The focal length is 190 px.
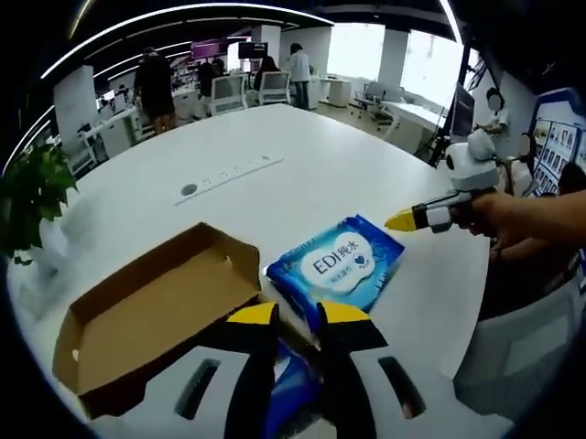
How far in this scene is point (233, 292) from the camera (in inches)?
6.39

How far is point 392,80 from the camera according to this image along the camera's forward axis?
11.261 ft

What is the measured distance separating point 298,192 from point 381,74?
16.914 ft

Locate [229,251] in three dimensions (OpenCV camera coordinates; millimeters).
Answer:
(-77, 37, 201)

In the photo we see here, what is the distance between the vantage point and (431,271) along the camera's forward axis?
27.3 cm

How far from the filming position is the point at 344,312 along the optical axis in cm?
9.6

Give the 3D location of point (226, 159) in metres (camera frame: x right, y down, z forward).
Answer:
(-0.198, -0.159, 0.481)

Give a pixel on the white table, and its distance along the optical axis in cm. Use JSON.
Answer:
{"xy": [274, 174], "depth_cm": 44.0}

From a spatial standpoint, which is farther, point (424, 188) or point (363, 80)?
point (363, 80)

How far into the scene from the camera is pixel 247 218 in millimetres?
335

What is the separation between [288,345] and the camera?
0.493ft

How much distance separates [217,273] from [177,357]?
112 mm

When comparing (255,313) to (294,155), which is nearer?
(255,313)

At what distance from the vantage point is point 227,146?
54.1 cm

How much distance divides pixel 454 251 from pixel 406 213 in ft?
0.671

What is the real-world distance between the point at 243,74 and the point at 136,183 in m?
2.337

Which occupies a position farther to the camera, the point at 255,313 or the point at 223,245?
the point at 223,245

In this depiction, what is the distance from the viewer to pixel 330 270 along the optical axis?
236 millimetres
